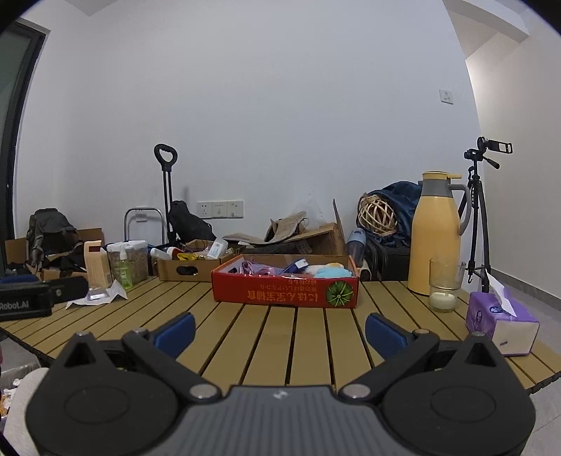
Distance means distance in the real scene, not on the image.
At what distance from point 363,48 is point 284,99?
1.884ft

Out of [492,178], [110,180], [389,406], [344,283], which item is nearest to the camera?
[389,406]

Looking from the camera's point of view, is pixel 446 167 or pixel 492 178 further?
pixel 492 178

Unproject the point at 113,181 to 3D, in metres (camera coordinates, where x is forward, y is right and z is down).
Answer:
(1.342, -1.051, -0.451)

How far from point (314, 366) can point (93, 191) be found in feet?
5.710

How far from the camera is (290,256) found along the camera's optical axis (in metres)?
0.763

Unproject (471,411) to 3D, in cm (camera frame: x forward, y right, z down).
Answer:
(3.9, 4.3, 3.6)

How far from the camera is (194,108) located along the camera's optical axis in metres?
1.229

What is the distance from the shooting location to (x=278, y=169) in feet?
4.115

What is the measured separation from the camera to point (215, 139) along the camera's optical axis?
1.255 m

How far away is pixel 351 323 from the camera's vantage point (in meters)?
0.466

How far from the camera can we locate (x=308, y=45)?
3.619ft

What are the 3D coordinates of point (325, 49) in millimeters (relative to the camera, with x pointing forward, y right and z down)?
(1100, 242, -1122)

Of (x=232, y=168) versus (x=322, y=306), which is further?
(x=232, y=168)

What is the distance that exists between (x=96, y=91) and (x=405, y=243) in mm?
2159

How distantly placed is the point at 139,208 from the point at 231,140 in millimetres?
666

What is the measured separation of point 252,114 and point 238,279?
1.012 m

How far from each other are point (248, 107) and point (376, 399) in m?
1.416

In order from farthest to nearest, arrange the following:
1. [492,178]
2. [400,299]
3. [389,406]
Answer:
[492,178] → [400,299] → [389,406]

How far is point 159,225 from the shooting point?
135.6cm

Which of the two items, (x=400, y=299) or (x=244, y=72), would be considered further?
(x=244, y=72)

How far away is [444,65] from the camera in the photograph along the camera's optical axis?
1024 millimetres

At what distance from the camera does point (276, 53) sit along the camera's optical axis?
3.708 feet
